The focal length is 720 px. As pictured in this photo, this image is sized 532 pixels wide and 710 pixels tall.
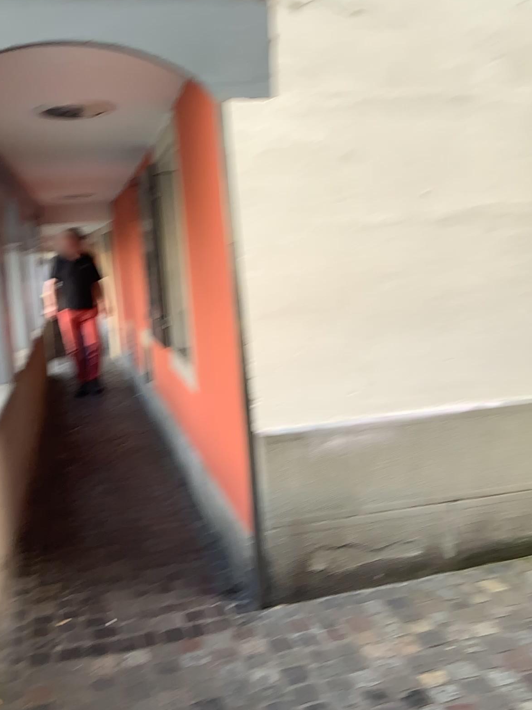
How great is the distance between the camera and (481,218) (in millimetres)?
3009

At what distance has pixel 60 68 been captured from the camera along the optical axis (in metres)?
2.82

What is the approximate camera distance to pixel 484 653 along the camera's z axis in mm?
2490

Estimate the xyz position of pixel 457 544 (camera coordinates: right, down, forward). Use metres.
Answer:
(0.82, 0.81, 3.12)

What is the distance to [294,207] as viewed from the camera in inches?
111

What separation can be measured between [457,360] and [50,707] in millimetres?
2001

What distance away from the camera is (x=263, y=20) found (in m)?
2.71

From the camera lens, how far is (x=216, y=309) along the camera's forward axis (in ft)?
9.96

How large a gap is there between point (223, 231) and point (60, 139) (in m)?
1.87

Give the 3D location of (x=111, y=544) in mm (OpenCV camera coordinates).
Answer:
(-779, 951, 3641)

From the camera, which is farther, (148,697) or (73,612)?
(73,612)

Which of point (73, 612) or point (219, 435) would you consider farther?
point (219, 435)

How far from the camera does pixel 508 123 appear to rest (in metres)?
2.98

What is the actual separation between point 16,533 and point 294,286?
203 cm

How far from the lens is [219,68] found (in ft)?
8.84

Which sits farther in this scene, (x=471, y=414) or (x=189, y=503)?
(x=189, y=503)

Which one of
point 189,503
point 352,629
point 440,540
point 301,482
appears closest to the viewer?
point 352,629

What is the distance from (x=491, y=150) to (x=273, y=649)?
2.13 m

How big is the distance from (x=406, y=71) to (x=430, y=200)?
511 mm

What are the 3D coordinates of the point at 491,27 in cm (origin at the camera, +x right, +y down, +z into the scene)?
(90, -131, 291)

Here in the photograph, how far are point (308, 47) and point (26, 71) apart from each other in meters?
1.10

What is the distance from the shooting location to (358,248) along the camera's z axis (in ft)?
9.50

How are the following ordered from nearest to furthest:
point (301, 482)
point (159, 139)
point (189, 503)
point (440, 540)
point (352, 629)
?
1. point (352, 629)
2. point (301, 482)
3. point (440, 540)
4. point (189, 503)
5. point (159, 139)
